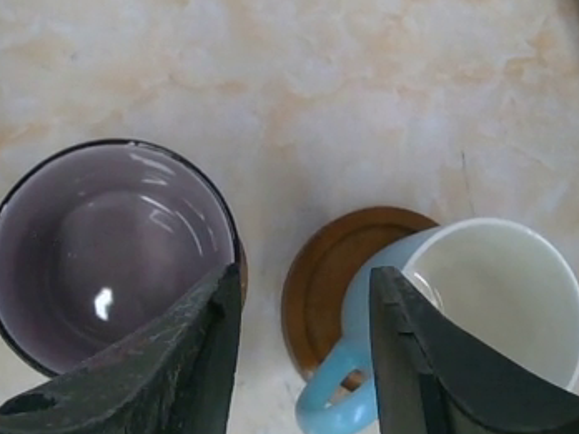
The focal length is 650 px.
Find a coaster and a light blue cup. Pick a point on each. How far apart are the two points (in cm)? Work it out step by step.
Coaster: pixel (323, 270), depth ≈ 33.4 cm
Light blue cup: pixel (499, 281), depth ≈ 29.0 cm
Difference across the image ≈ 7.8 cm
Depth difference = 33.4 − 29.0 = 4.4 cm
Straight-line distance = √(difference across the image² + depth difference²) = √(7.8² + 4.4²) = 9.0 cm
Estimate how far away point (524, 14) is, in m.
0.403
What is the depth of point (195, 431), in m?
0.092
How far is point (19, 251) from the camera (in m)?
0.242
